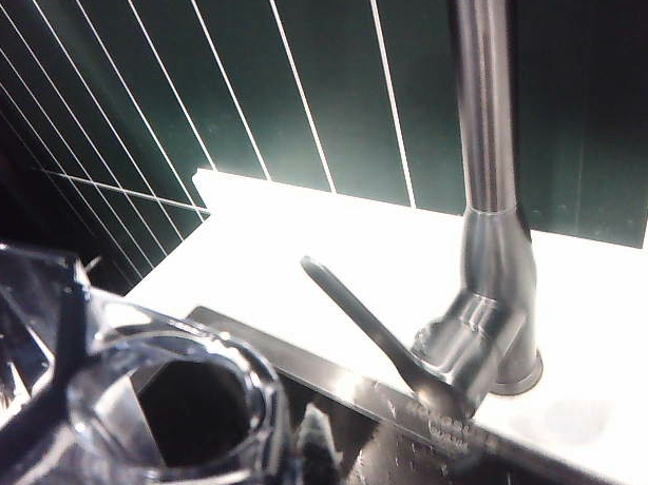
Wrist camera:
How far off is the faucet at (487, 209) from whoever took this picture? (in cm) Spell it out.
twenty-two centimetres
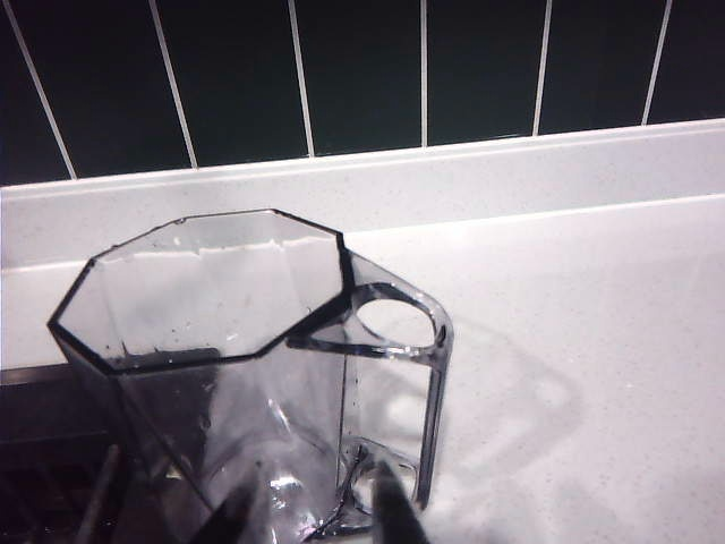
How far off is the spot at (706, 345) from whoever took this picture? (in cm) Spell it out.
twenty-five centimetres
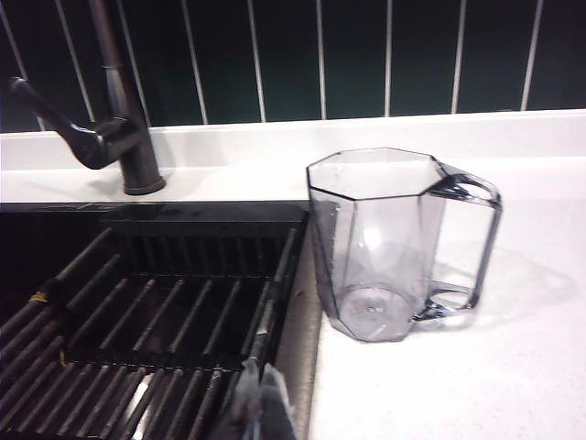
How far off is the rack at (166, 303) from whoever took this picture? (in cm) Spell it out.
forty-one centimetres
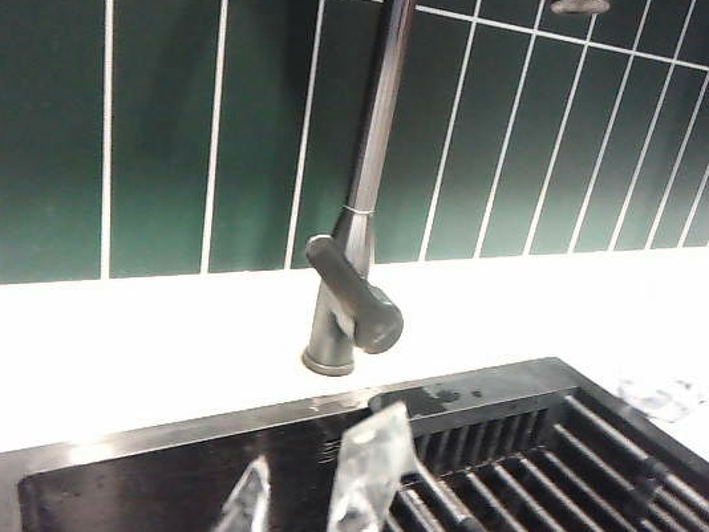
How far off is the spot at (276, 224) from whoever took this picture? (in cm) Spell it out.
fifty-three centimetres
